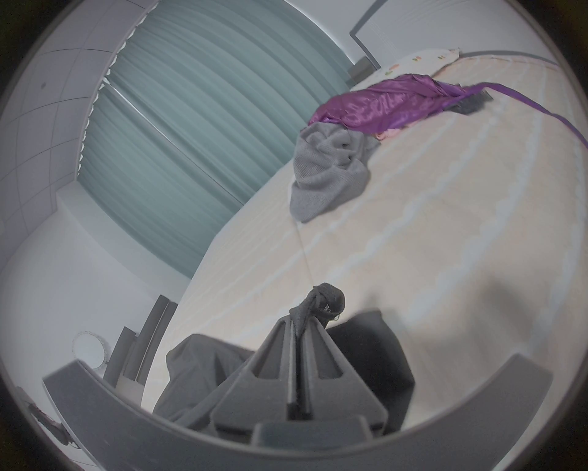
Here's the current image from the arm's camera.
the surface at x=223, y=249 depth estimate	71 cm.
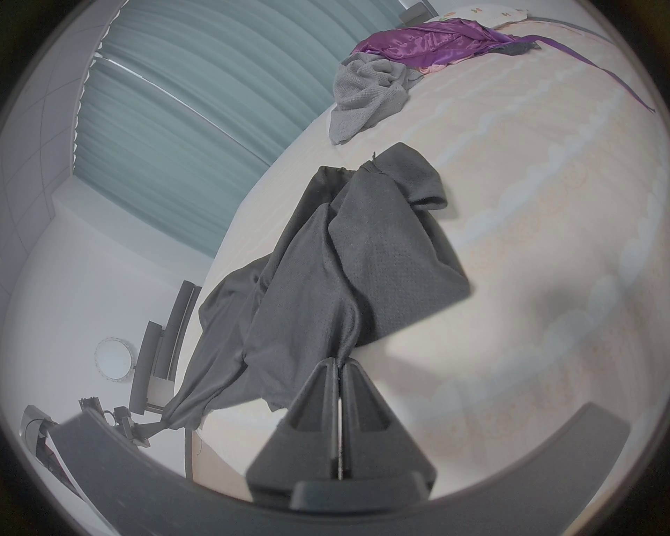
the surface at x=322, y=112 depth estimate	112 cm.
